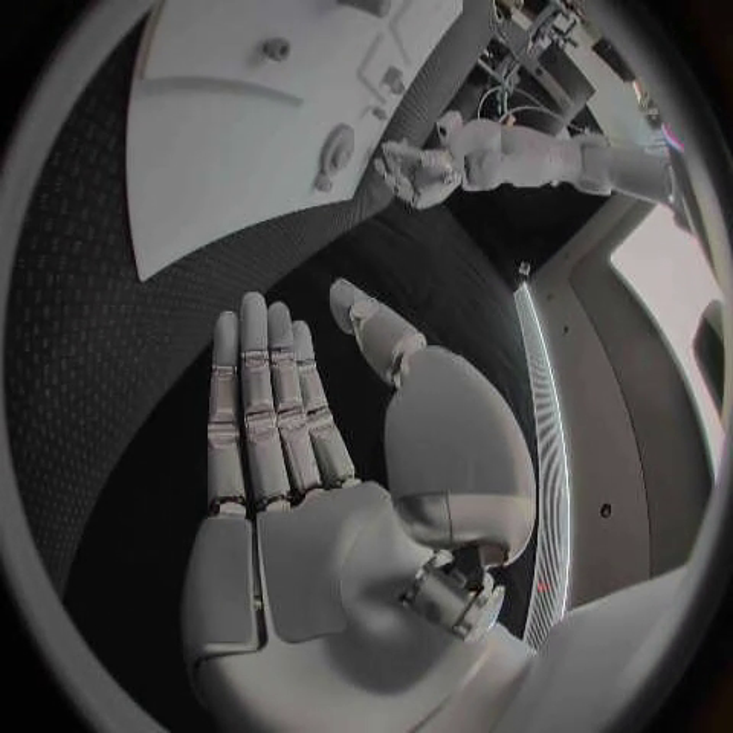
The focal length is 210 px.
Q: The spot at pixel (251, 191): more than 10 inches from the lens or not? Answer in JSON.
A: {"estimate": false}
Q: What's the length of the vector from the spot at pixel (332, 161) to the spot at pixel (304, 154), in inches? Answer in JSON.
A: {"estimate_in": 1.9}
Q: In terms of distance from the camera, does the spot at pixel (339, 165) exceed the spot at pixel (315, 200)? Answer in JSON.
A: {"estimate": false}
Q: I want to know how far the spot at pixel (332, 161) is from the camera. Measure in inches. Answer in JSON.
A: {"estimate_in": 8.6}
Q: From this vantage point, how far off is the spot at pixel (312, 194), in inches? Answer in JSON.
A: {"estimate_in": 10.1}
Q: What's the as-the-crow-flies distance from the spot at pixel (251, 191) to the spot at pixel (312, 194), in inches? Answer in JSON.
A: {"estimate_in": 4.9}
